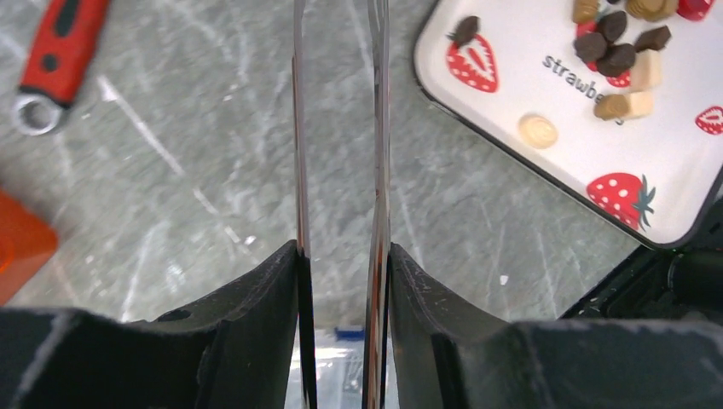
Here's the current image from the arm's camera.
(1) Which side of the frame, left or right, holds the orange box at (x=28, y=239)?
Solution: Left.
(2) Is the left half of the image free of the part of the orange box at (x=28, y=239)?
Solution: No.
